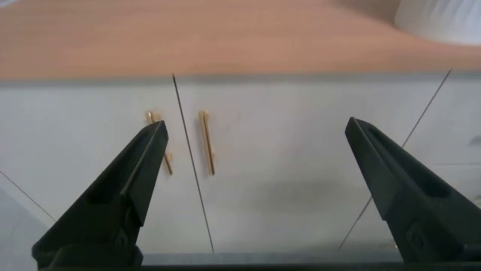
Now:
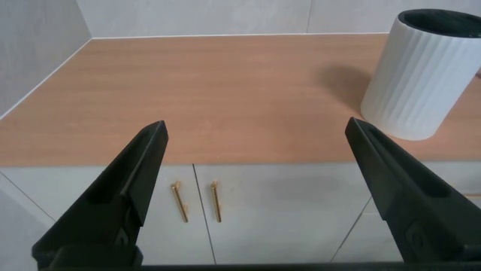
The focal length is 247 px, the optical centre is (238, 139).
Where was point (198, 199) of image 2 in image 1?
[185, 143]
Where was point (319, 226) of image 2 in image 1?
[337, 190]
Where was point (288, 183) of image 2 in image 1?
[302, 115]
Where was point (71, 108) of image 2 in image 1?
[23, 28]
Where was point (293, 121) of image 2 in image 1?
[308, 34]
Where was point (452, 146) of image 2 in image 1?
out of view
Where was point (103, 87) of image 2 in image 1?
[70, 13]
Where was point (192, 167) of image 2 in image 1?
[173, 84]
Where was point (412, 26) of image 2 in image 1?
out of view
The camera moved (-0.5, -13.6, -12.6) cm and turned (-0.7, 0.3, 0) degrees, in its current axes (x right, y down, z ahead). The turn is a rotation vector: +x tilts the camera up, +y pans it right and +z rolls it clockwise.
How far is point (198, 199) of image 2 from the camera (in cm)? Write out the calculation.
In image 1: (185, 143)
Lens distortion: small
Without the rotation = (185, 143) rotated by (0.7, -0.3, 0) degrees = (184, 140)
Shift in y = 140 - 199 = -59 px
Pixels from centre = 140 - 139 = 1 px
Depth = (focal length * move down - pixels from centre * move ahead) / shift = (247 * (-13.6) - 1 * (-12.6)) / (-59) = (-3359.2 - (-12.6)) / (-59) = -3346.6 / (-59) = 56.7 cm
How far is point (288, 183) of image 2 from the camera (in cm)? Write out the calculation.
In image 1: (302, 115)
Lens distortion: small
Without the rotation = (302, 115) rotated by (0.7, -0.3, 0) degrees = (301, 112)
Shift in y = 112 - 183 = -71 px
Pixels from centre = 112 - 139 = -27 px
Depth = (focal length * move down - pixels from centre * move ahead) / shift = (247 * (-13.6) - (-27) * (-12.6)) / (-71) = (-3359.2 - 340.2) / (-71) = -3699.4 / (-71) = 52.1 cm
